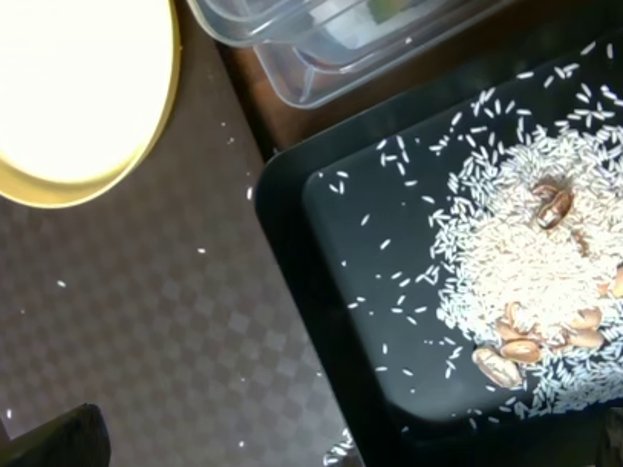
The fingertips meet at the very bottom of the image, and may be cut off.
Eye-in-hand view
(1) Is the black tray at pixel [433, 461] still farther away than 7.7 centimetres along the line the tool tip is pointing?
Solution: Yes.
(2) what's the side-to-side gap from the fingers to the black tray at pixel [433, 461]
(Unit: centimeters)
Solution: 4.8 centimetres right or so.
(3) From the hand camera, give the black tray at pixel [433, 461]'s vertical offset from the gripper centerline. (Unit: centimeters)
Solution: It's 14.0 centimetres down.
